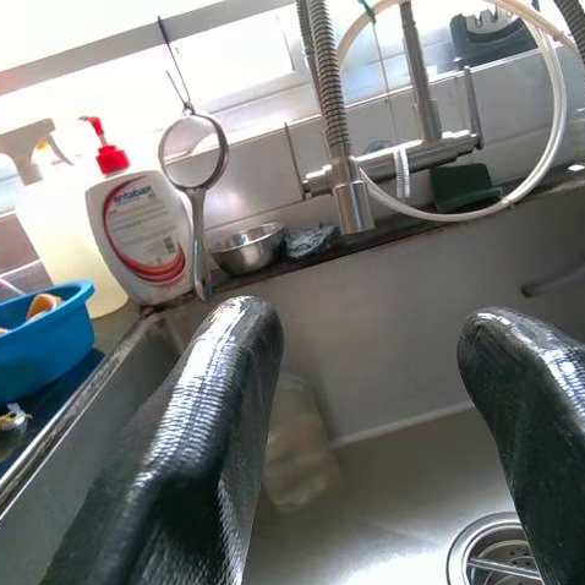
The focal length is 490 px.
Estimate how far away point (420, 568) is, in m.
0.422
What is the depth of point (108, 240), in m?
0.488
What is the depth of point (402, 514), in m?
0.479
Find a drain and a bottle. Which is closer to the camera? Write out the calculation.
Drain: pixel (490, 556), depth ≈ 41.2 cm
Bottle: pixel (138, 217), depth ≈ 48.6 cm
Compare the depths: 41.2 < 48.6
Closer: drain
